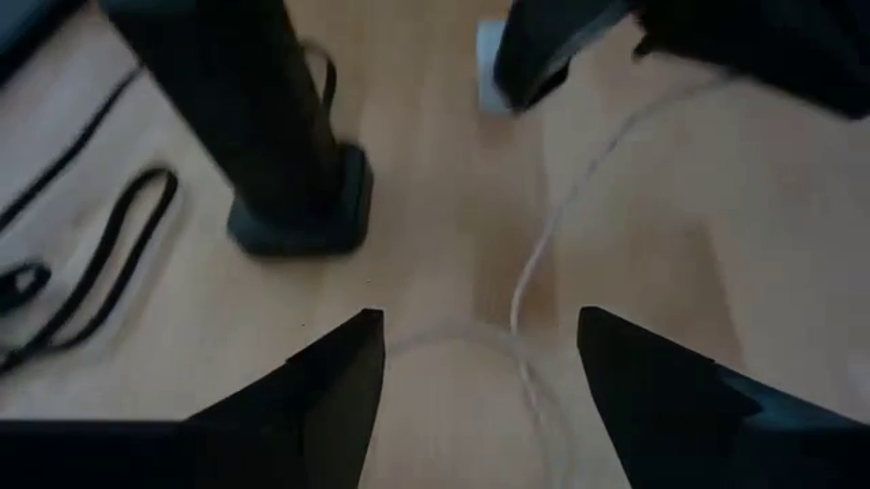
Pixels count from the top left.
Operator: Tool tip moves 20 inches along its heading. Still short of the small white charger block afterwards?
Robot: No
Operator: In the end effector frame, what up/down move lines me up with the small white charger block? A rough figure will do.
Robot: 4 inches up
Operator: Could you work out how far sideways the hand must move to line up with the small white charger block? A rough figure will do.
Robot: 1 inch to the right
